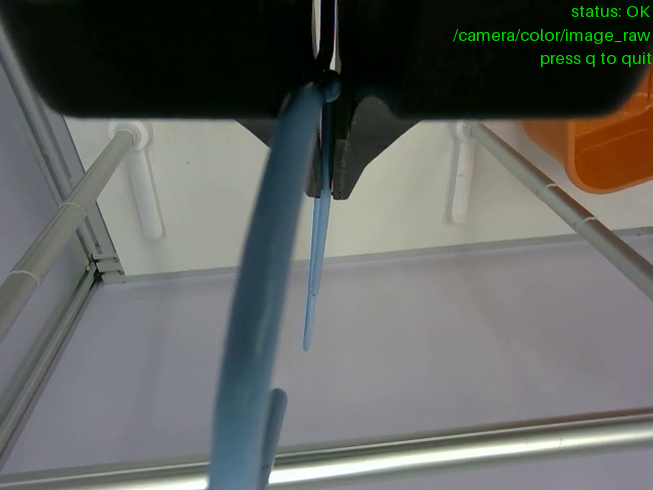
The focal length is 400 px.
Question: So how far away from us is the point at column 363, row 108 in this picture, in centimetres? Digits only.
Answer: 7.0

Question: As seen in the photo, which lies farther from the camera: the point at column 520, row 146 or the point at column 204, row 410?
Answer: point at column 520, row 146

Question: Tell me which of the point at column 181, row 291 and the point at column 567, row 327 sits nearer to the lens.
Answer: point at column 567, row 327

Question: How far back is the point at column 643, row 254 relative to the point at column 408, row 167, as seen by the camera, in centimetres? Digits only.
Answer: 10.5

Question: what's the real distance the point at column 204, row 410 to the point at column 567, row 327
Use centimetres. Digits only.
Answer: 56.5

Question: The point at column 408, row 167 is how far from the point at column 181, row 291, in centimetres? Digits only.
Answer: 46.5

